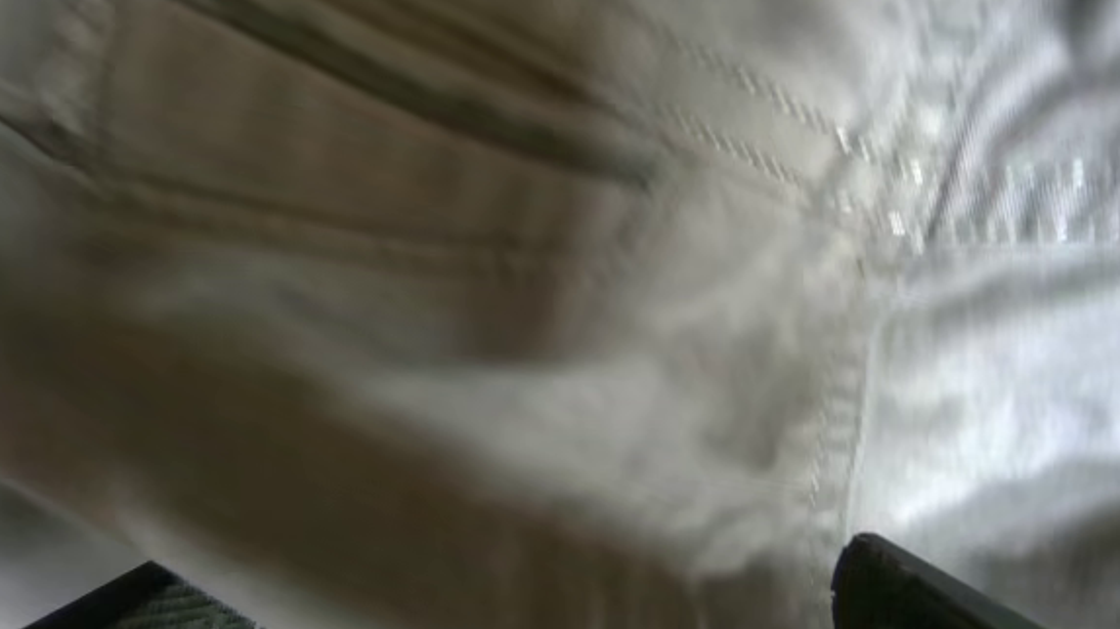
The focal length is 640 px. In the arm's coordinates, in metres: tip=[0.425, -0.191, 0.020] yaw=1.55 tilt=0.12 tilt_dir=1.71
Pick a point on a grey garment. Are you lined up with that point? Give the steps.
Grey garment: pixel (477, 313)
Going straight down, the gripper lands at: (535, 455)
Offset right in the image ≈ -0.010 m
Offset up in the image ≈ 0.029 m
Image right, in the arm's axes = (cos(yaw), sin(yaw)) = (cos(1.55), sin(1.55)) = (0.021, 1.000)
Image up, in the arm's axes = (-sin(yaw), cos(yaw)) = (-1.000, 0.021)
Move = offset right · image right + offset up · image up = -0.010 · (0.021, 1.000) + 0.029 · (-1.000, 0.021) = (-0.029, -0.009) m
New position = tip + move = (0.425, -0.191) + (-0.029, -0.009) = (0.396, -0.200) m
Distance to move = √((-0.029)² + (-0.009)²) = 0.030 m
Lined up (within 0.02 m)? 0.030 ≥ 0.02, so no
